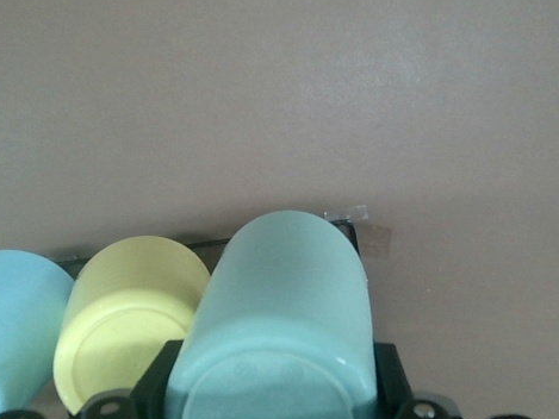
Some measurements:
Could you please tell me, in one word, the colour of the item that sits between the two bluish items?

Yellow

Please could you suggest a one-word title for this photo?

Cups

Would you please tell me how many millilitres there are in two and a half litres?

There are 2,500 millilitres in two and a half litres.

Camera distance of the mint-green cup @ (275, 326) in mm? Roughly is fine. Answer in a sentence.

The distance between the lens and the mint-green cup @ (275, 326) is 124 millimeters.

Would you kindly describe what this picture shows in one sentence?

Three pastel cups, one light blue, one yellow and one aqua, are lined up near black gripper parts against a plain greyish-brown surface.

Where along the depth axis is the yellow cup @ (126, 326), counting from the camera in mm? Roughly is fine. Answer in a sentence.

The distance from the camera to the yellow cup @ (126, 326) is 192 millimeters.

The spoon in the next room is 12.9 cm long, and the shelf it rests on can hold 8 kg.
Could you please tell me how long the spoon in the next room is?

The spoon is 12.9 cm long.

